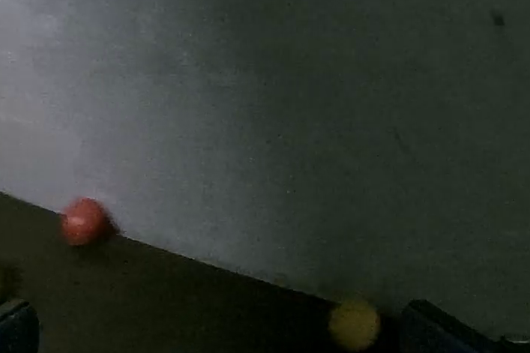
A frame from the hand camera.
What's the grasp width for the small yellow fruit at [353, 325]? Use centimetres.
A gripper closing on the small yellow fruit at [353, 325] needs an opening of about 3 centimetres.
